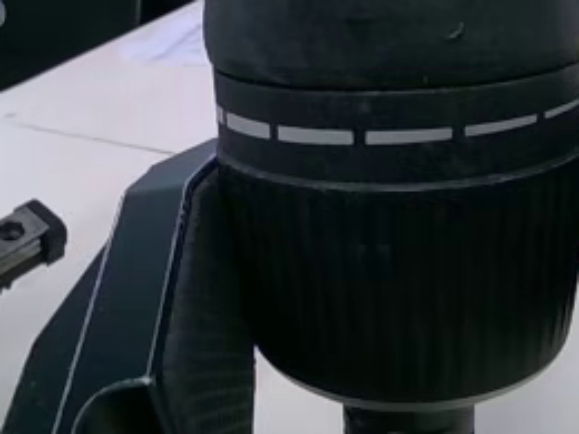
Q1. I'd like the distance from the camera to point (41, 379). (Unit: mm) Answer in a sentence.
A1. Point (41, 379) sits about 67 mm away.

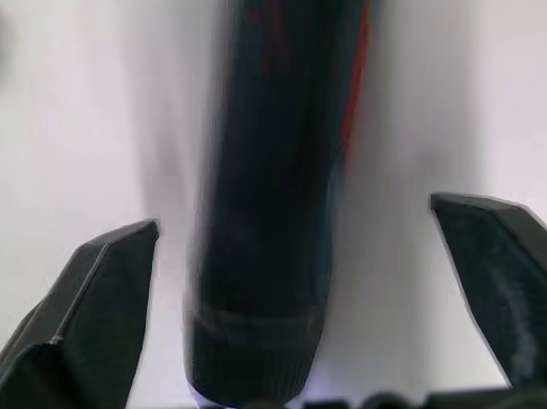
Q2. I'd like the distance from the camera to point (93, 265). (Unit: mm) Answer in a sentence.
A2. Point (93, 265) sits about 74 mm away.

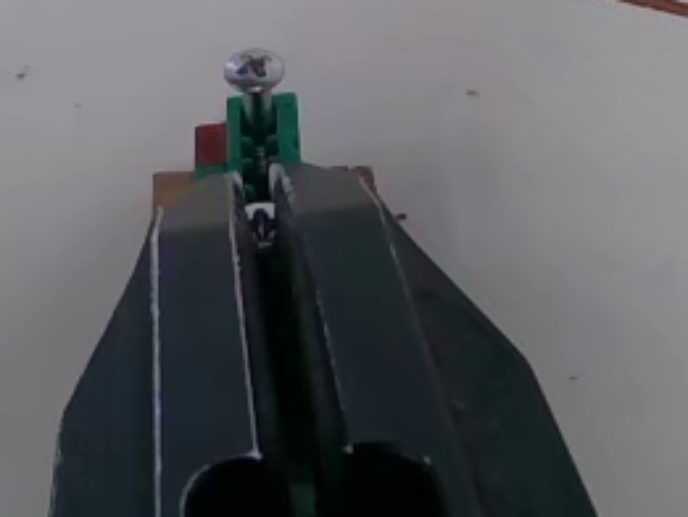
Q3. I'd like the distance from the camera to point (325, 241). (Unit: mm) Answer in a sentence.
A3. Point (325, 241) sits about 78 mm away.

